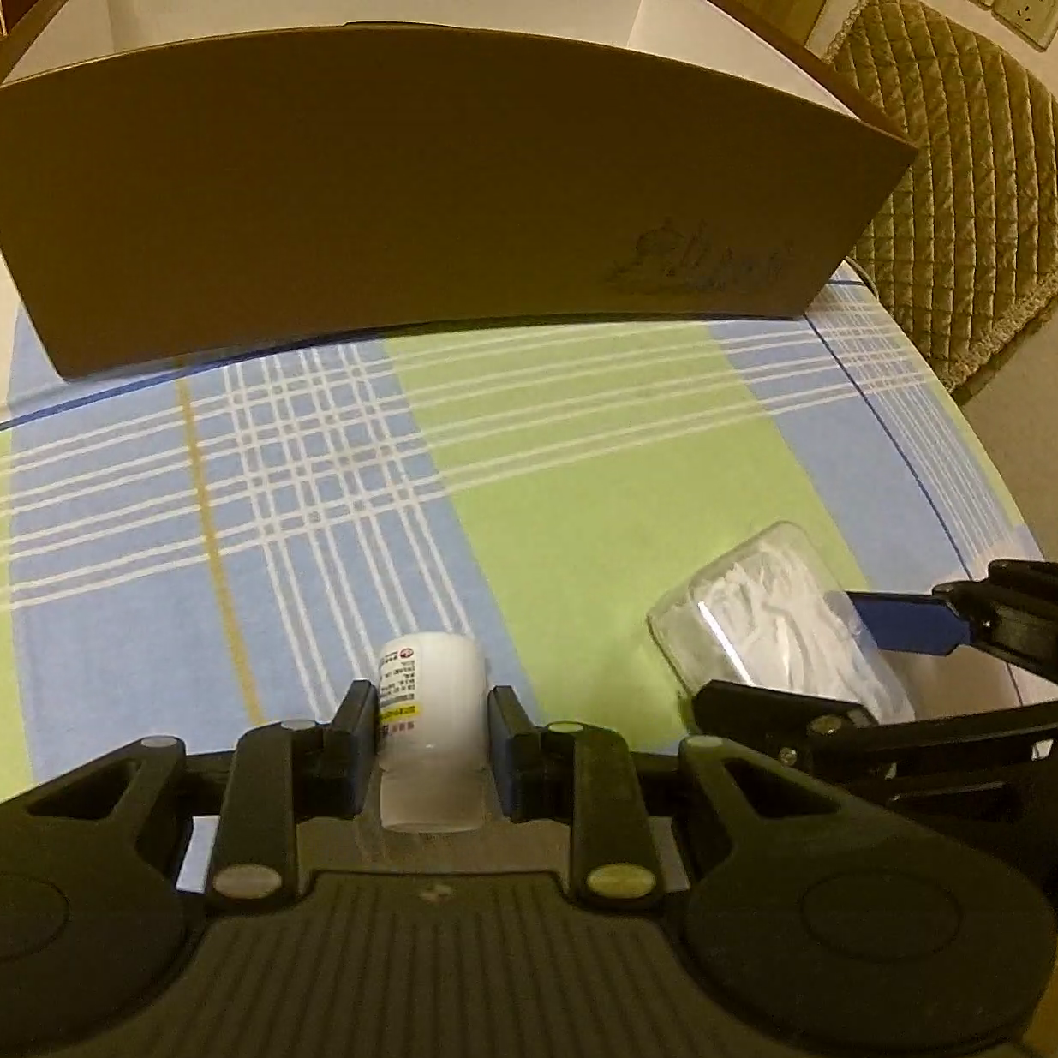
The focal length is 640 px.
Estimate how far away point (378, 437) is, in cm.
21.2
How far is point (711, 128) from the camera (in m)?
0.163
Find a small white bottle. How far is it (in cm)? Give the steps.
Pixel: (431, 674)
Endpoints: (433, 632), (433, 832)
Size in the image = 832 - 632 = 200 px
Actual size ~ 4.7 cm
Depth = focal length * actual size / size in the image = 640 * 4.7 / 200 = 15.0 cm
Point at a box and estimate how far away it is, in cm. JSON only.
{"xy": [193, 176], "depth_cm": 14.6}
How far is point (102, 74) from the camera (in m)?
0.108
